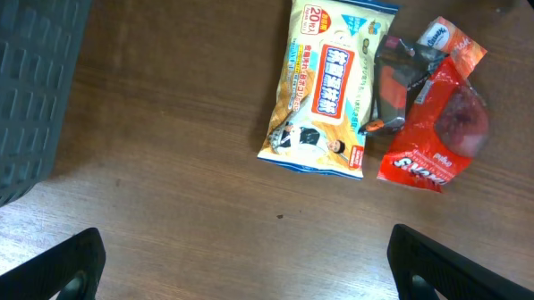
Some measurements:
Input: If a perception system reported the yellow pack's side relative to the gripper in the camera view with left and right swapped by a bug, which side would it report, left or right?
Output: Left.
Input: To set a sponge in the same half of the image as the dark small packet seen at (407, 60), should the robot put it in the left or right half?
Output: Right.
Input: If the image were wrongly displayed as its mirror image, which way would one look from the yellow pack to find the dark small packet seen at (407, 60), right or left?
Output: Left.
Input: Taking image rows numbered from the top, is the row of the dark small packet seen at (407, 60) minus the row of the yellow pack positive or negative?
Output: Negative.
